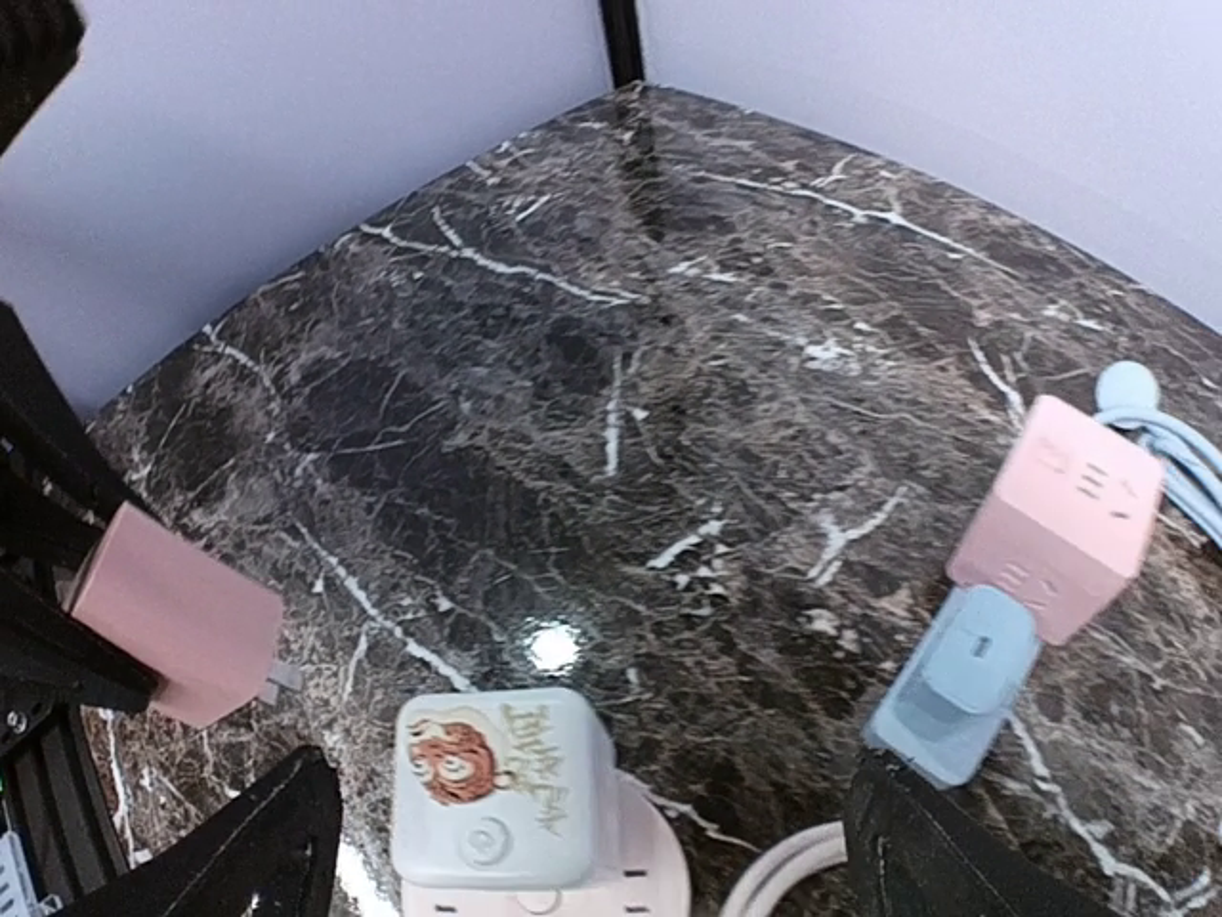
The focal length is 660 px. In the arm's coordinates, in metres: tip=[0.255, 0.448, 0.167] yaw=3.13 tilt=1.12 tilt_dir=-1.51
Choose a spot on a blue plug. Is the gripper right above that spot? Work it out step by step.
Blue plug: pixel (944, 711)
Where the gripper would land: (649, 850)
Offset right in the picture: about 0.097 m
Offset up in the picture: about 0.029 m
Picture right, in the arm's axes = (cos(yaw), sin(yaw)) = (cos(3.13), sin(3.13)) = (-1.000, 0.012)
Picture up, in the arm's axes = (-sin(yaw), cos(yaw)) = (-0.012, -1.000)
Move = offset right * picture right + offset up * picture up = 0.097 * (-1.000, 0.012) + 0.029 * (-0.012, -1.000) = (-0.097, -0.028) m
New position = tip + move = (0.255, 0.448) + (-0.097, -0.028) = (0.158, 0.420) m
Distance to move = sqrt((-0.097)^2 + (-0.028)^2) = 0.101 m
Lined up (within 0.02 m)? 0.101 >= 0.02, so no
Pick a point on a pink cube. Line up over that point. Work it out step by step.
Pink cube: pixel (1058, 535)
Where the gripper would land: (649, 850)
Offset right in the picture: about 0.142 m
Offset up in the picture: about 0.073 m
Picture right, in the arm's axes = (cos(yaw), sin(yaw)) = (cos(3.13), sin(3.13)) = (-1.000, 0.012)
Picture up, in the arm's axes = (-sin(yaw), cos(yaw)) = (-0.012, -1.000)
Move = offset right * picture right + offset up * picture up = 0.142 * (-1.000, 0.012) + 0.073 * (-0.012, -1.000) = (-0.143, -0.071) m
New position = tip + move = (0.255, 0.448) + (-0.143, -0.071) = (0.112, 0.377) m
Distance to move = sqrt((-0.143)^2 + (-0.071)^2) = 0.160 m
Already lined up (within 0.02 m)? 0.160 >= 0.02, so no
